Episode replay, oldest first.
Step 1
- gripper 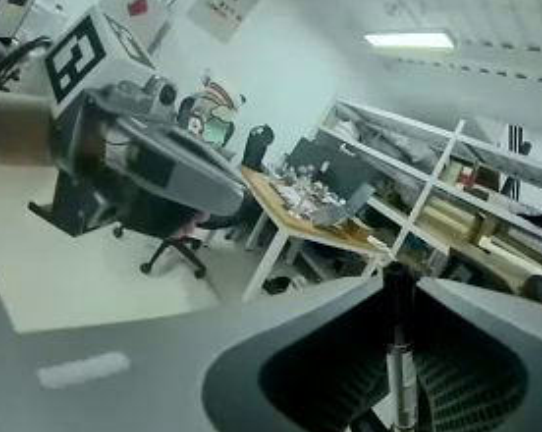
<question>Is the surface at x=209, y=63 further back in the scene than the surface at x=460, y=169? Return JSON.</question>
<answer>{"estimate": true}</answer>
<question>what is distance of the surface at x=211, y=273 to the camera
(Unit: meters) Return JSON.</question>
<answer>{"estimate_m": 2.37}</answer>
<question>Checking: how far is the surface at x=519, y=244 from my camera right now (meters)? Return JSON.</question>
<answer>{"estimate_m": 1.49}</answer>
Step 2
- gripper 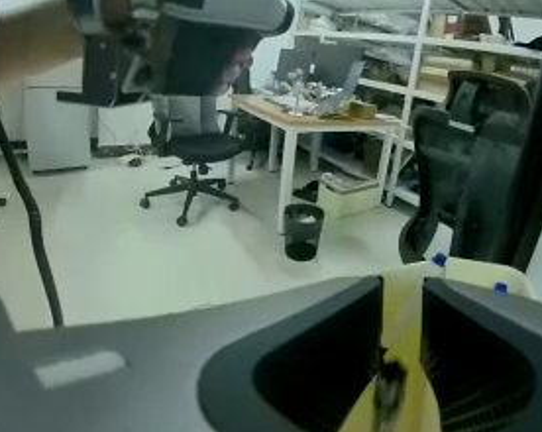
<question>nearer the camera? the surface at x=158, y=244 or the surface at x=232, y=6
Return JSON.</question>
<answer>{"estimate": "surface at x=232, y=6"}</answer>
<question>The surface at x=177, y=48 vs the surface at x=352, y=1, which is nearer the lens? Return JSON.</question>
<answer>{"estimate": "surface at x=177, y=48"}</answer>
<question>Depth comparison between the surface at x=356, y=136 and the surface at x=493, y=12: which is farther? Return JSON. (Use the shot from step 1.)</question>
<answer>{"estimate": "surface at x=356, y=136"}</answer>
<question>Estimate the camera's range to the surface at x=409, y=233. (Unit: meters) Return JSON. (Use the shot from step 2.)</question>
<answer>{"estimate_m": 1.11}</answer>
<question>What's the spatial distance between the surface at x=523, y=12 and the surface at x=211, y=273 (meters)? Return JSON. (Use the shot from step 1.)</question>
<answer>{"estimate_m": 3.03}</answer>
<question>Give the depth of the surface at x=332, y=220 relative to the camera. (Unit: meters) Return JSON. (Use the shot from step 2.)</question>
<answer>{"estimate_m": 2.17}</answer>
